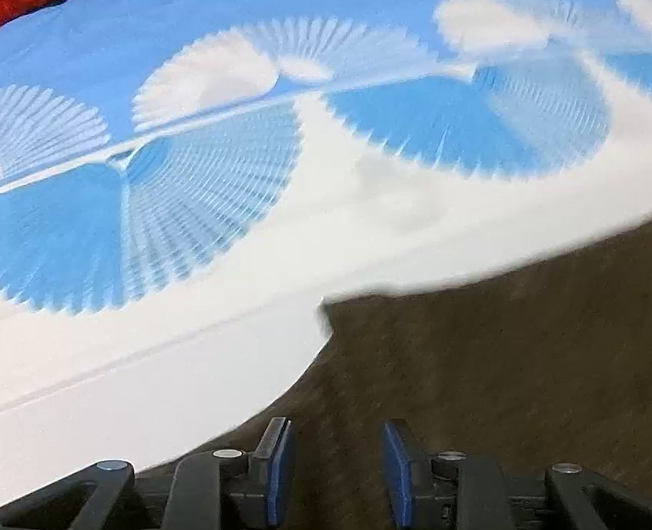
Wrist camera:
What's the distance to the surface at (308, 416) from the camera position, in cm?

The camera is 19.0 cm from the surface at (308, 416).

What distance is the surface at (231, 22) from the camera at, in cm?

The depth is 51.5 cm.

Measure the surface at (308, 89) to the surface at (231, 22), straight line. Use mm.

That's roughly 170 mm.

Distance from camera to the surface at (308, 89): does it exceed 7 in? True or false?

True.

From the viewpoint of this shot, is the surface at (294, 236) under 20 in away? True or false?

True.

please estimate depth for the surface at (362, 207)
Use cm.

Looks like 33.4 cm.

